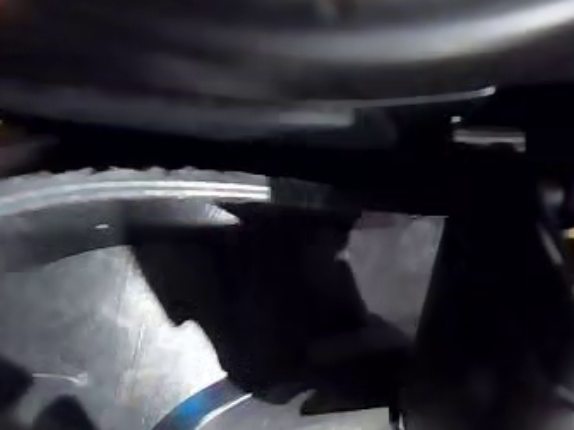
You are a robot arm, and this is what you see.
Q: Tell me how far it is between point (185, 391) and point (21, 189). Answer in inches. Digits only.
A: 2.5
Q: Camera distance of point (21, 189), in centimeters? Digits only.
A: 7.4
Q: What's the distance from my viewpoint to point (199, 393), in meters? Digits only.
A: 0.117
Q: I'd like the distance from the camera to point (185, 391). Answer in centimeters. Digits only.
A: 11.6
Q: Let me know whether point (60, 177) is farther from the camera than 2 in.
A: yes
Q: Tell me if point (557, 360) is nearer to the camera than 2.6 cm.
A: no
